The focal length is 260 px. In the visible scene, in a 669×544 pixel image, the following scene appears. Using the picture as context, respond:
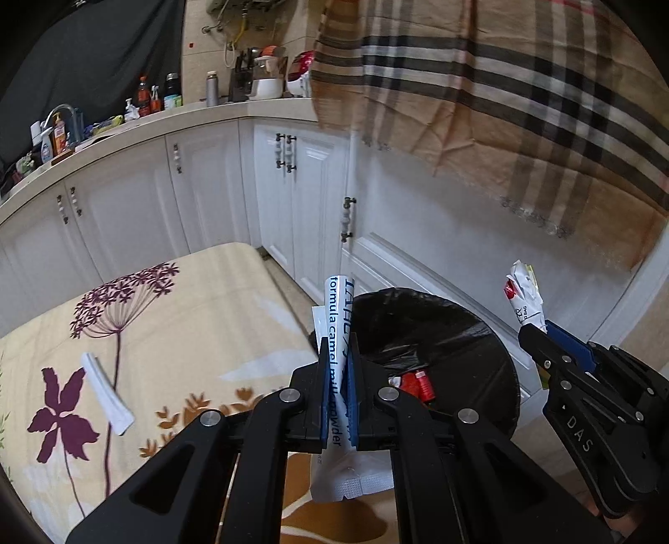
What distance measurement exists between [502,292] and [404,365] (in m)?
0.205

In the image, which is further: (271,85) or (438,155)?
(271,85)

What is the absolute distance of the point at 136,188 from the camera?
67.5 cm

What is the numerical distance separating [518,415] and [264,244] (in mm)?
1184

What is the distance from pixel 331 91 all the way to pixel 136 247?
927 mm

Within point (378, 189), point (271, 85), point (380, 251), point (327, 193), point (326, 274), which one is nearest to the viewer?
point (378, 189)

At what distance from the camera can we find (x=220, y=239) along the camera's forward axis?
106.3 centimetres

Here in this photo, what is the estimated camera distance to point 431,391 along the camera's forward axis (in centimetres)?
31.3

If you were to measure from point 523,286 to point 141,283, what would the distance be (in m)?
0.380

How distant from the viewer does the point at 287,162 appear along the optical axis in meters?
0.692

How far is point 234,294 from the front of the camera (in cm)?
23.9

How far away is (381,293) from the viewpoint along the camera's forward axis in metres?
0.362

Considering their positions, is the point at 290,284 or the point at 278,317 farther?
the point at 290,284

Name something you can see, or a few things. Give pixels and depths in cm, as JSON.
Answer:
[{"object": "bin", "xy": [501, 355], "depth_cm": 28.4}]

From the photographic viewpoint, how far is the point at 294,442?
62 mm

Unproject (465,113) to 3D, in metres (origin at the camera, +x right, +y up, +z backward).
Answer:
(0.164, 0.216, -0.249)

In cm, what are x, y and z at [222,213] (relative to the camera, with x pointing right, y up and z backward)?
(-49.8, 28.9, -99.5)

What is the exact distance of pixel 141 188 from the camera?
0.689 meters
